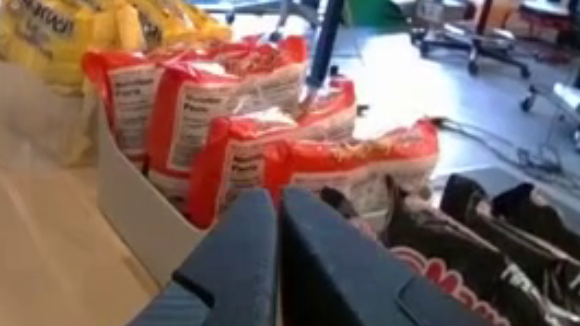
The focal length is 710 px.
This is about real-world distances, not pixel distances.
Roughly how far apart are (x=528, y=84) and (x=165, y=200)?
4379 millimetres

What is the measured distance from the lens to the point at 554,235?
32.6 cm

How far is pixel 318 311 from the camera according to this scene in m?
0.08

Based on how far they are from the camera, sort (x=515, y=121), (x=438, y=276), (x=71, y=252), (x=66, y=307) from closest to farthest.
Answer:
1. (x=438, y=276)
2. (x=66, y=307)
3. (x=71, y=252)
4. (x=515, y=121)

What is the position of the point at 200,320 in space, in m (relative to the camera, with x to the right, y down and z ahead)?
(-0.008, 0.014, 0.066)

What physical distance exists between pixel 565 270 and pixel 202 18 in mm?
353

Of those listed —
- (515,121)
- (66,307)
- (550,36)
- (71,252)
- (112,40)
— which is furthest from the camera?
(550,36)

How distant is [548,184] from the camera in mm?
3091

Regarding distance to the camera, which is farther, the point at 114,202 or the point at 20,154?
the point at 20,154

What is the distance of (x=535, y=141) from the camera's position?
359.8cm

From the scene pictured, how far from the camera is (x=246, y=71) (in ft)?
1.45

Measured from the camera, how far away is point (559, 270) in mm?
304

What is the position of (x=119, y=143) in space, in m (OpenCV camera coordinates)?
(-0.108, -0.012, 0.437)

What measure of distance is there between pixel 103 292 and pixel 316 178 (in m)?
0.15

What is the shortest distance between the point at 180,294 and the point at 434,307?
25 mm

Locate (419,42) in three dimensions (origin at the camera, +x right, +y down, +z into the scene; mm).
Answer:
(852, -817, 4857)

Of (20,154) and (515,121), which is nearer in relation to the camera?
(20,154)

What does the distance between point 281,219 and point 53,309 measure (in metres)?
0.32

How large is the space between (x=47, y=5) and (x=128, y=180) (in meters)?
0.16

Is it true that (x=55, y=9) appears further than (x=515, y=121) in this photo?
No

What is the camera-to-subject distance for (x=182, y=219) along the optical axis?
0.38 m

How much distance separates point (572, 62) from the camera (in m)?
5.00

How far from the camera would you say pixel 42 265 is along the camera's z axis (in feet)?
1.33
